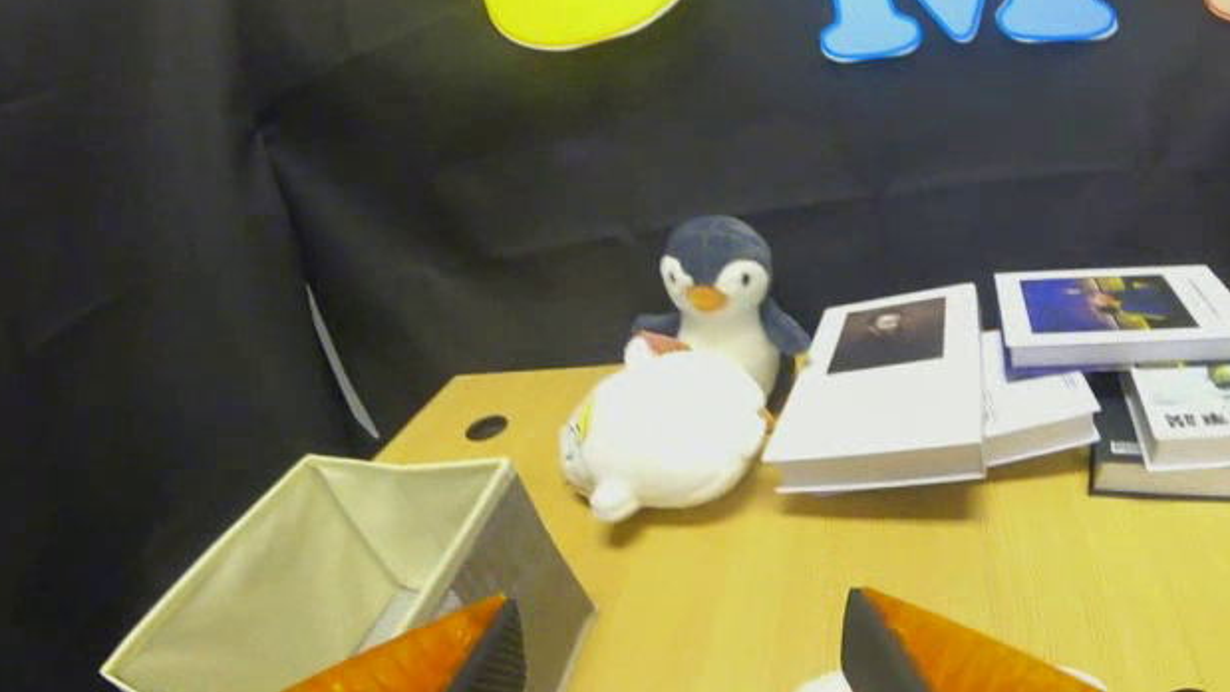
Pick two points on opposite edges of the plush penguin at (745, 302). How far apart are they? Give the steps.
True size ≈ 15.4 cm
Opposite edges: (662, 263), (806, 332)
Size in pixels = √((806 - 662)² + (332 - 263)²) = 160 px
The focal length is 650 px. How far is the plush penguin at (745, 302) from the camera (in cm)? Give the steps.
Depth = focal length × true size / size in pixels = 650 × 15.4 / 160 = 62.6 cm
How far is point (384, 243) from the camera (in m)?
0.960
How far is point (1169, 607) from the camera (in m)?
0.303
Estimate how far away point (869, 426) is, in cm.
47.2
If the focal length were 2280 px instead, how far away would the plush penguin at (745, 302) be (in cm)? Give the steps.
Depth = focal length × true size / size in pixels = 2280 × 15.4 / 160 = 219.4 cm
